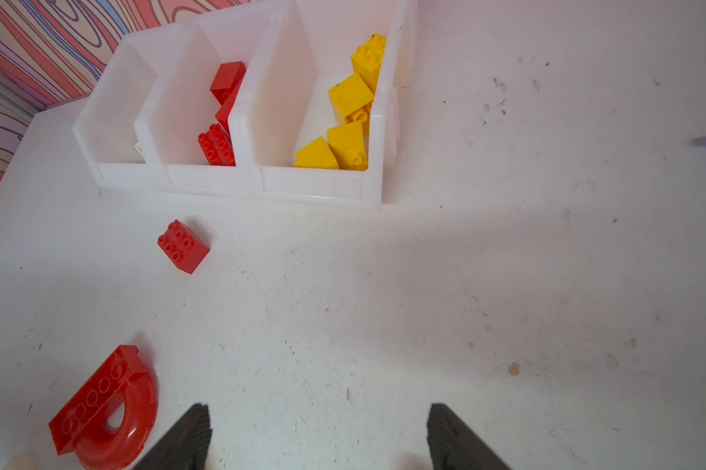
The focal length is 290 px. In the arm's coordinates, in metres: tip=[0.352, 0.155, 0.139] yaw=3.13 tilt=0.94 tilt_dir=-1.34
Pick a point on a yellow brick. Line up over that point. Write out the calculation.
Yellow brick: pixel (346, 136)
Spot straight below the gripper: (374, 409)
Gap right in the image ≈ -0.002 m
Gap up in the image ≈ 0.201 m
Image right, in the arm's axes = (cos(yaw), sin(yaw)) = (cos(3.13), sin(3.13)) = (-1.000, 0.012)
Image up, in the arm's axes = (-sin(yaw), cos(yaw)) = (-0.012, -1.000)
Move = gap right · image right + gap up · image up = -0.002 · (-1.000, 0.012) + 0.201 · (-0.012, -1.000) = (0.000, -0.201) m
New position = tip + move = (0.352, 0.155) + (0.000, -0.201) = (0.352, -0.046) m
Distance to move = √(0.000² + (-0.201)²) = 0.201 m
Lined up already (within 0.02 m)? 0.201 ≥ 0.02, so no
